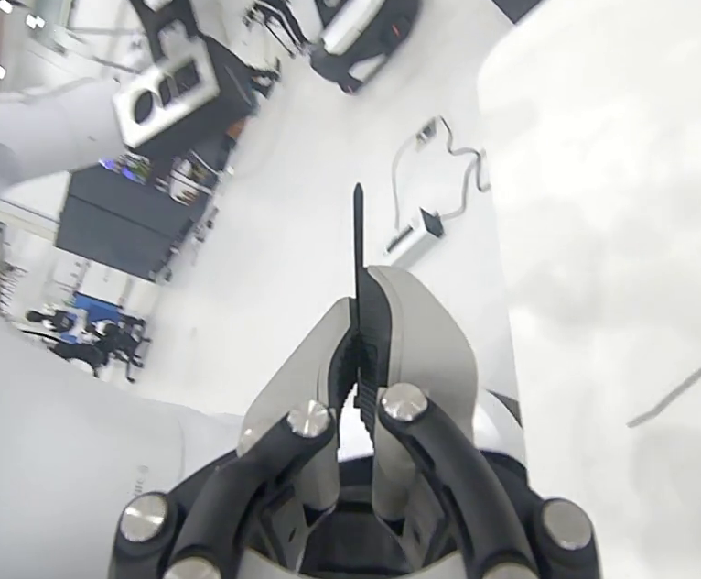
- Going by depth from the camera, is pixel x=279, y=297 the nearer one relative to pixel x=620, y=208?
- No
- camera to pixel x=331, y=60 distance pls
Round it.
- Around 106 in
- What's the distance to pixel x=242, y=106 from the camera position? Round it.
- Around 9 in
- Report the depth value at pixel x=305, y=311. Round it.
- Around 85 in
